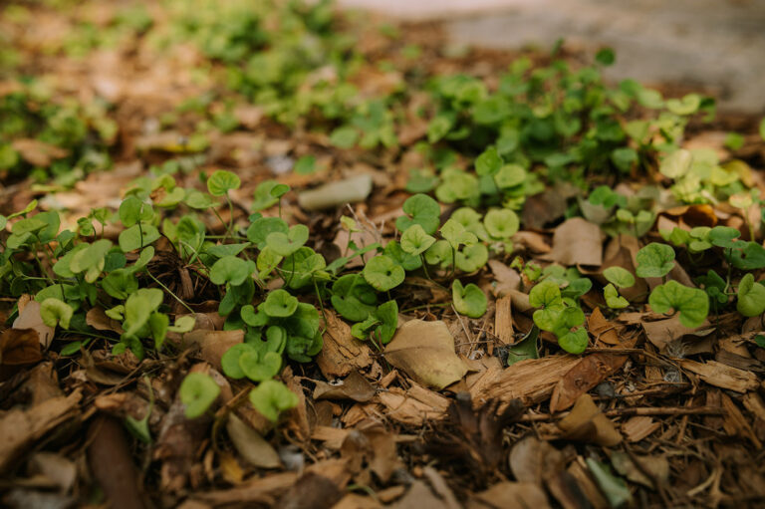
Distance of the wood chip at x=722, y=375 from the lens (millimeters)? Just the number. -> 259
What's the depth of the clover-like leaf at x=680, y=302 in this frame (millimeters)? Just the number. -> 250
What's the distance from my viewpoint to pixel x=362, y=392 (millimeters)? Just the number. -> 261
Quick one: depth of the fallen leaf at x=426, y=354 (millimeters)? Just the number. -> 268
Figure out whether pixel x=720, y=292 or the green plant at x=197, y=393 is nearer the camera. -> green plant at x=197, y=393
Can you tell how far pixel x=321, y=406 is from the camera (millimeters)? Just the number. -> 258
